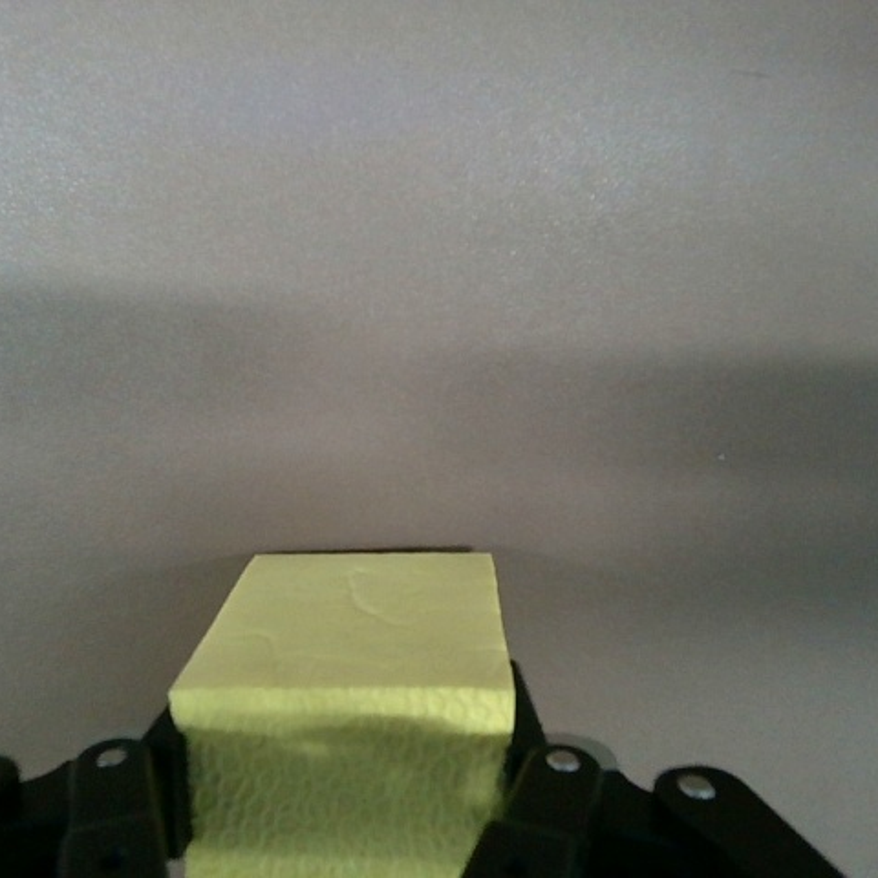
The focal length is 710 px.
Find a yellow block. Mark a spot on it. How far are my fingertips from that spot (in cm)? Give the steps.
Where the fingertips would meet: pixel (360, 714), depth ≈ 16.4 cm
Yellow block: pixel (344, 695), depth ≈ 12.1 cm
Ahead = object depth - fingertip depth = 12.1 - 16.4 = -4.3 cm
Right of the fingertips ≈ 0.0 cm
Down from the fingertips ≈ -2.0 cm
Distance = √(ahead² + right² + down²) = √((-4.3)² + 0.0² + (-2.0)²) = 4.7 cm
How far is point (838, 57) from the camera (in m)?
0.164
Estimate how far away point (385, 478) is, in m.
0.178
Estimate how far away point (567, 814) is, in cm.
9.7
